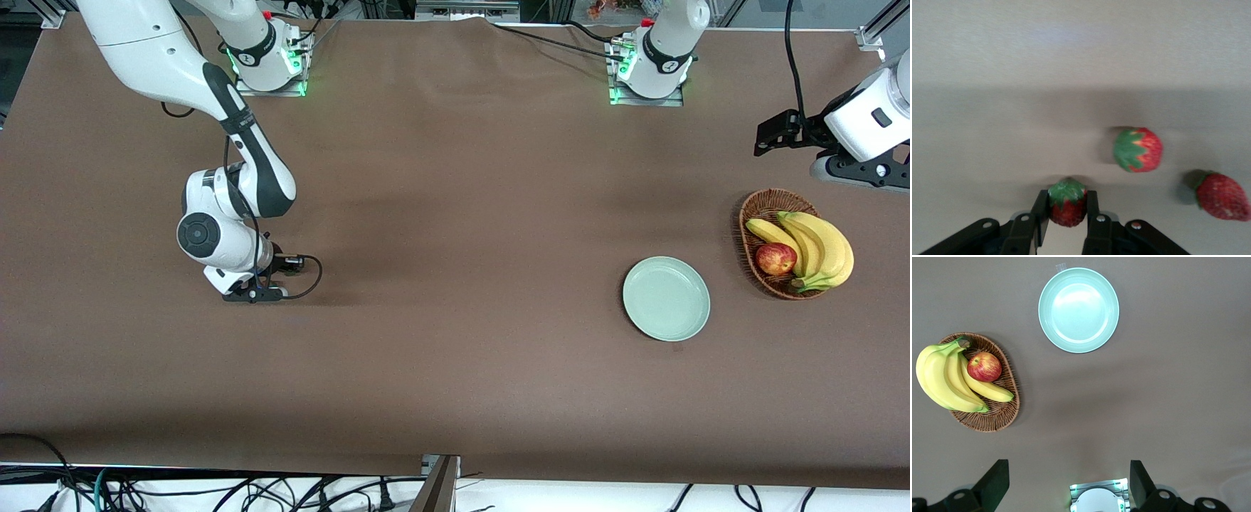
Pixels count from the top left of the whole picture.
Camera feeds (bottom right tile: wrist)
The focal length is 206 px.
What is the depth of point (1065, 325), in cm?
52.4
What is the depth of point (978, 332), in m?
0.532
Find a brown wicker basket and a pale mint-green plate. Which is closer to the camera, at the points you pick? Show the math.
Brown wicker basket: pixel (992, 419), depth ≈ 58.9 cm
Pale mint-green plate: pixel (1078, 310), depth ≈ 51.6 cm
Depths: 51.6 < 58.9
Closer to the camera: pale mint-green plate
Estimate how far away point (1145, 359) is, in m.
0.562
